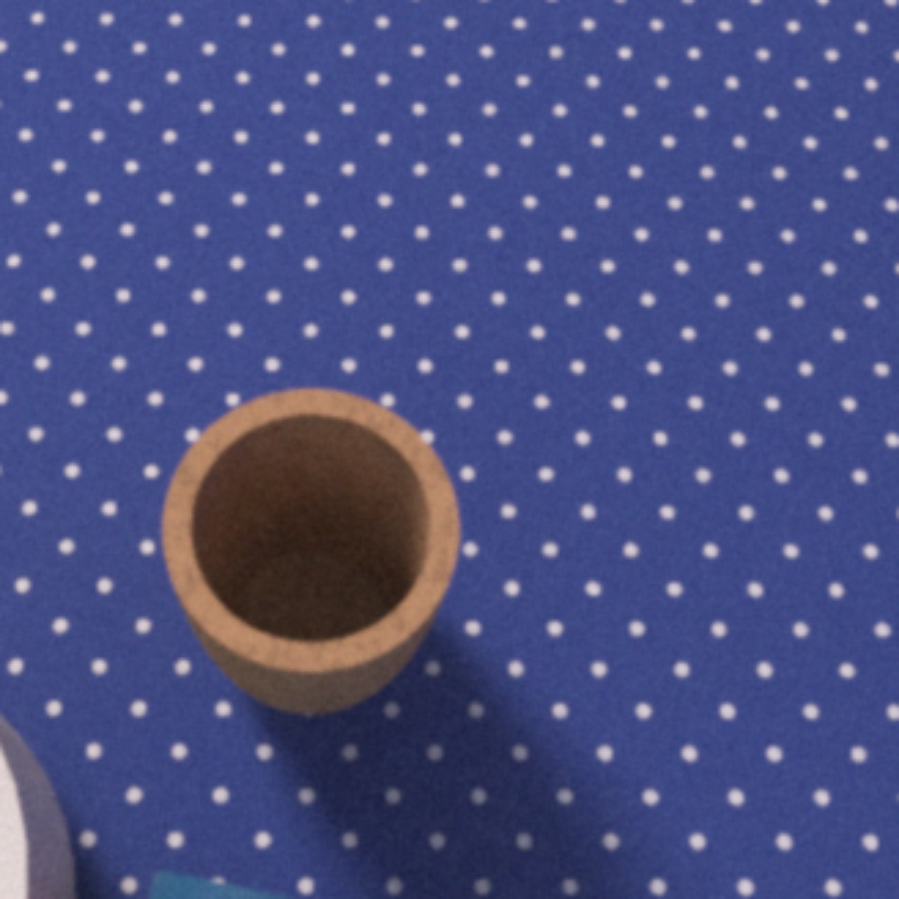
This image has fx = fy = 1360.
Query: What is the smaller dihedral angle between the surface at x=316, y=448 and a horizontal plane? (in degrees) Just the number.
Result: 89
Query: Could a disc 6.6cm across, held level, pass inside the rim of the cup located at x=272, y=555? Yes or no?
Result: No
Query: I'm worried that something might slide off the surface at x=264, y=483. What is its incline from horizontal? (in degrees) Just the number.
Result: 87
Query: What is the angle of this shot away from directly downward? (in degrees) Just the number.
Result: 22
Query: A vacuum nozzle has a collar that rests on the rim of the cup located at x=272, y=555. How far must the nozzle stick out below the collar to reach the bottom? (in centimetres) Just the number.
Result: 6.2
